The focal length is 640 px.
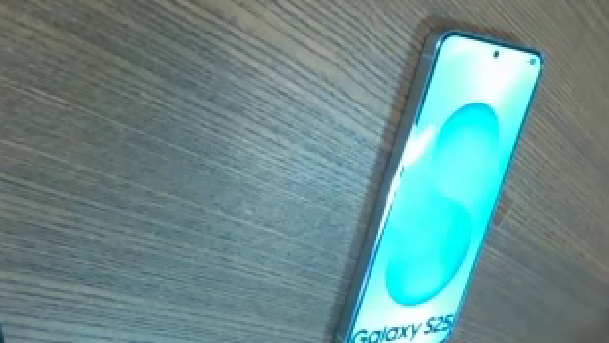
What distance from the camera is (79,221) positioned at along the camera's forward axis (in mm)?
186

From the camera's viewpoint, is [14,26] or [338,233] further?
[338,233]

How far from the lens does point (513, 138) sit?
0.281m

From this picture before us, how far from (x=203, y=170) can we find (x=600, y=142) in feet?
0.806

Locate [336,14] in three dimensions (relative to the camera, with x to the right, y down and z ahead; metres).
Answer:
(0.011, -0.052, 0.209)

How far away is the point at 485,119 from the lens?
265mm

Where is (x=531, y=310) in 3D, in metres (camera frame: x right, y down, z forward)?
(0.132, 0.080, 0.375)

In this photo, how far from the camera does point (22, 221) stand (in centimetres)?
17.6

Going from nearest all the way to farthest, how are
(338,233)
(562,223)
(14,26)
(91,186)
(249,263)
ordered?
(14,26) < (91,186) < (249,263) < (338,233) < (562,223)

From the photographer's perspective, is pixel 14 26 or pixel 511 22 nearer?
pixel 14 26

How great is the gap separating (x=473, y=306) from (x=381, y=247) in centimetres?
10.1

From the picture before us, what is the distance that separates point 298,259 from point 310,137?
0.163 feet

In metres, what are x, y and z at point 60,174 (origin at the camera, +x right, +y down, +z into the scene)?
(-0.067, 0.000, 0.177)

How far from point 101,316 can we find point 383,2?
138 mm

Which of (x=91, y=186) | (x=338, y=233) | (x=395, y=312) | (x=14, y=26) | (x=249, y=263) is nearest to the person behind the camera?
(x=14, y=26)

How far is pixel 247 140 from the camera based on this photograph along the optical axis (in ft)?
0.686

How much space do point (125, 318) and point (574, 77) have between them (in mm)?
234

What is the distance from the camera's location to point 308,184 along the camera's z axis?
23.2 cm

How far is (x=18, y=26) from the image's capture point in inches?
6.11

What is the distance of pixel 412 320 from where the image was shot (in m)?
0.290

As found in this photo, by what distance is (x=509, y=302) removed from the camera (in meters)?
0.356

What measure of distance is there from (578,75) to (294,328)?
0.186 metres

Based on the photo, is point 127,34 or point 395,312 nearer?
point 127,34
